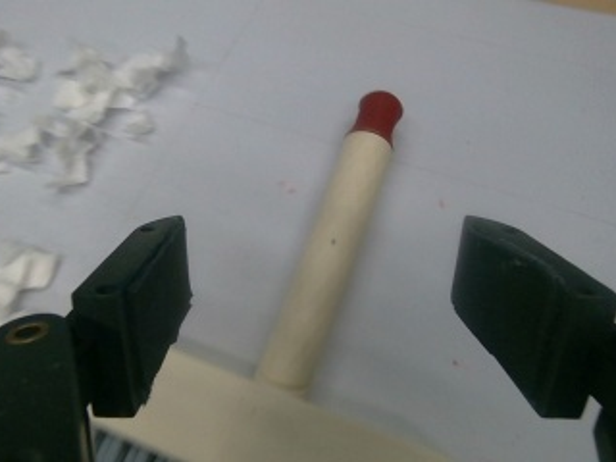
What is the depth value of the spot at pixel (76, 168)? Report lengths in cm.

19.8 cm

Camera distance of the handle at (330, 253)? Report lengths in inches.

6.8 in

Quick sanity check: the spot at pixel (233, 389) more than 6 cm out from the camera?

yep

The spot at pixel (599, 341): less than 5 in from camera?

yep

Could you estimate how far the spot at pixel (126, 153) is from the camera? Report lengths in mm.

204 mm

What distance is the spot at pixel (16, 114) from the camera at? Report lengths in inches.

8.4 in

